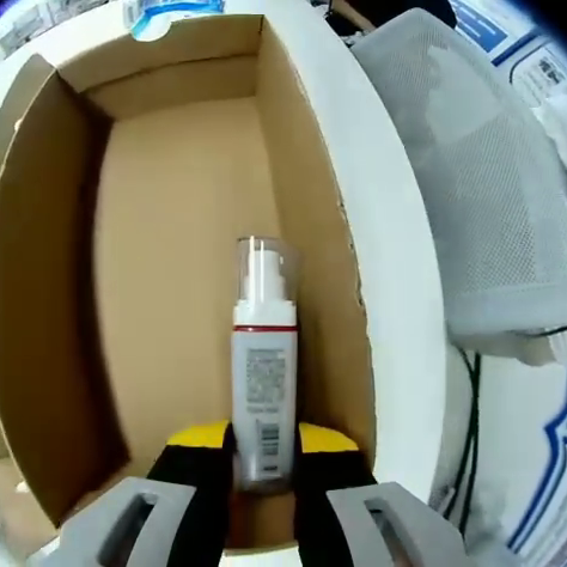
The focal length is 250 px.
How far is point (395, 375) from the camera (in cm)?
17.3
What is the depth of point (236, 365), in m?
0.10
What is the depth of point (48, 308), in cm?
10.5
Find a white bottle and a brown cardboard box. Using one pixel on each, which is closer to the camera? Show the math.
White bottle: pixel (266, 309), depth ≈ 10.0 cm
Brown cardboard box: pixel (159, 151), depth ≈ 15.3 cm
Depths: 10.0 < 15.3
Closer to the camera: white bottle
